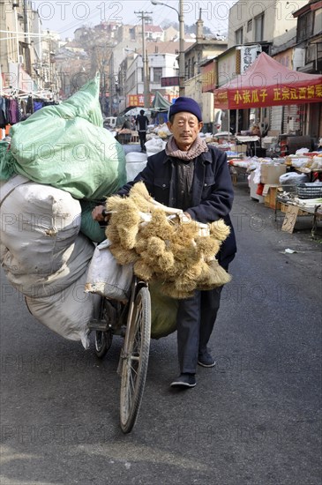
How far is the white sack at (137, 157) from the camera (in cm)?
434.8
